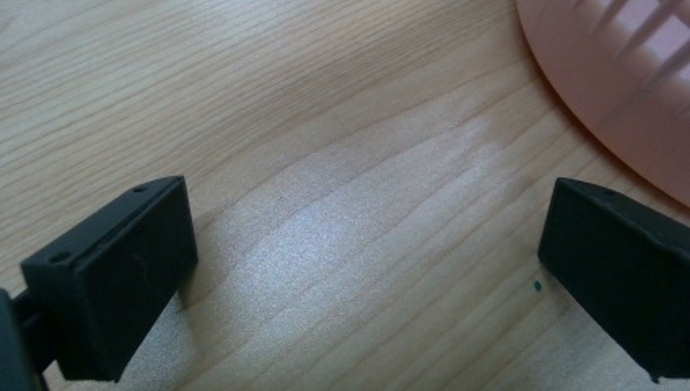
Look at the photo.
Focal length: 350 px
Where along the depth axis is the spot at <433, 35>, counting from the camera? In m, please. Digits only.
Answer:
0.134
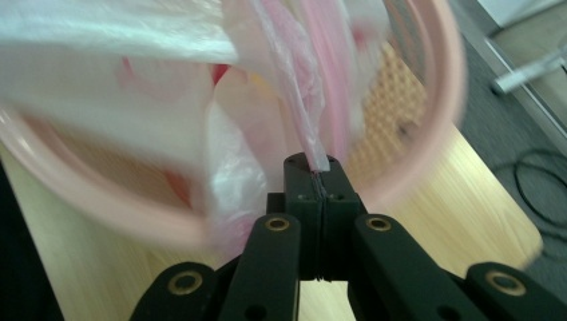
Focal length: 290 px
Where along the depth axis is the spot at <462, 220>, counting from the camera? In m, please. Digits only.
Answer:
0.432
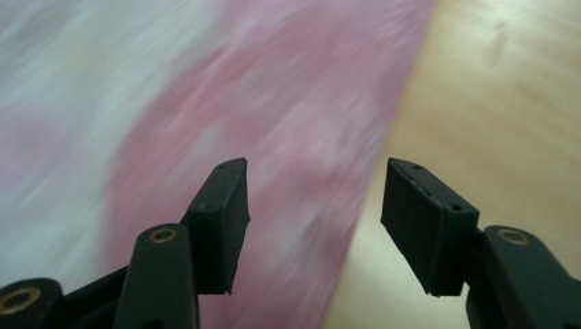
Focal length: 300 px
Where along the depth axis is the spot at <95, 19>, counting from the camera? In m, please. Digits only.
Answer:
0.187
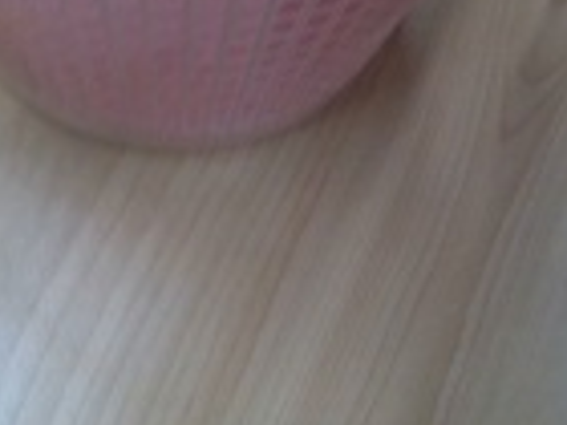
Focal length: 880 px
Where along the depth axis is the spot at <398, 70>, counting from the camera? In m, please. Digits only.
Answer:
0.364
